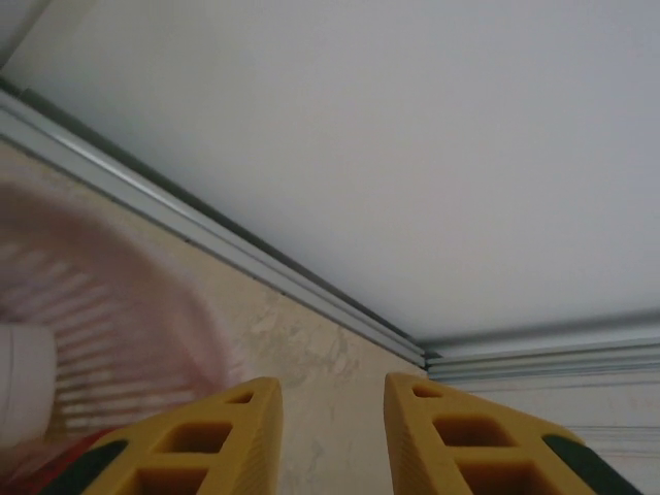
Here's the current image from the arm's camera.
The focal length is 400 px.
The spot at (421, 361) is at a depth of nine hundred twenty-two millimetres.
The z-distance from the camera to the spot at (261, 424) is seventy-one millimetres.
The depth at the spot at (171, 179) is five hundred forty millimetres.
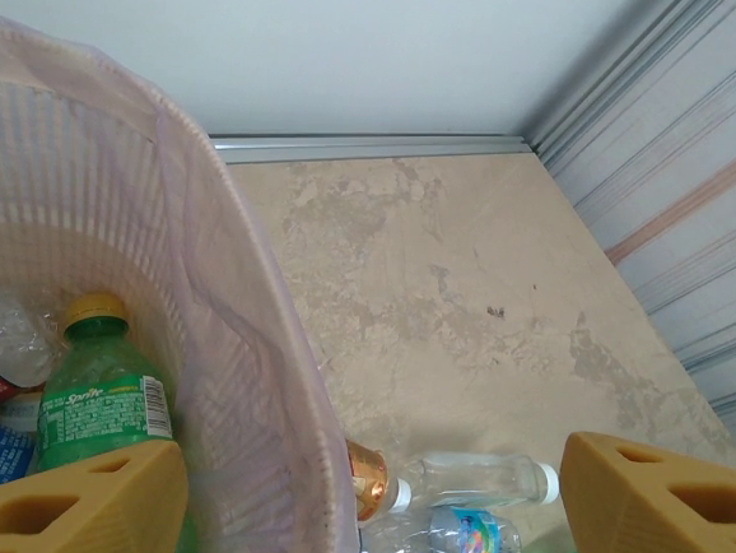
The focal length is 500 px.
The spot at (177, 347) is at a depth of two hundred forty-four millimetres.
The z-distance from the camera to the spot at (546, 280) is seven hundred forty-one millimetres.
The depth at the spot at (74, 331) is two hundred sixty-seven millimetres.
